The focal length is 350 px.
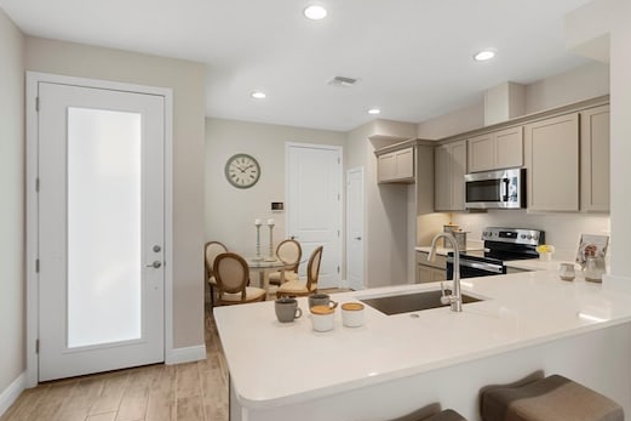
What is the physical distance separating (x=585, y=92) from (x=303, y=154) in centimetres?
376

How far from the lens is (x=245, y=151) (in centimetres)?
538

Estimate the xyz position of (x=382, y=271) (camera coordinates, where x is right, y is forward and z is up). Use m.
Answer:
(1.06, 5.38, -0.95)

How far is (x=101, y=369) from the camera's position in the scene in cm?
295

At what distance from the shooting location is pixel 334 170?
19.5 feet

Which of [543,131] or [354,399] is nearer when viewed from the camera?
[354,399]

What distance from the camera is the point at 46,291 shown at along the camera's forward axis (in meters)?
2.82

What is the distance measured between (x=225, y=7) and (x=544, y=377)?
2837mm

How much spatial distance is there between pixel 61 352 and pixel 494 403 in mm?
3138

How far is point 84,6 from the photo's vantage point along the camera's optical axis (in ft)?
7.87

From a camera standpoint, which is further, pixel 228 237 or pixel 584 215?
pixel 228 237

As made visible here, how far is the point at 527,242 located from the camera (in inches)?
140

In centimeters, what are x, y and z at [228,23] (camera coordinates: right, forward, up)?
(-62, 258, 134)

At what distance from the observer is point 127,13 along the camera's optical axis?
8.12ft

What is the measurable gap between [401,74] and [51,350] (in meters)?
3.88

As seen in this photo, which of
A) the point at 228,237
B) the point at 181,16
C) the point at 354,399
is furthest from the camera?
the point at 228,237

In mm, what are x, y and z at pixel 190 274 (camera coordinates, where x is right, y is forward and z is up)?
(-1115, 3188, -582)

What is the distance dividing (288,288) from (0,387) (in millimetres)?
2522

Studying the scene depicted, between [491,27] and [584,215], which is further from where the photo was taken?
[584,215]

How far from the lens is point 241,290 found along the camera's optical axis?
3579 mm

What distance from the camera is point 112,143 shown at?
118 inches

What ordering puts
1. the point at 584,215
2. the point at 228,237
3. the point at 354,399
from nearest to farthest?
the point at 354,399
the point at 584,215
the point at 228,237

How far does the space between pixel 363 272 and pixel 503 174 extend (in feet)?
8.65
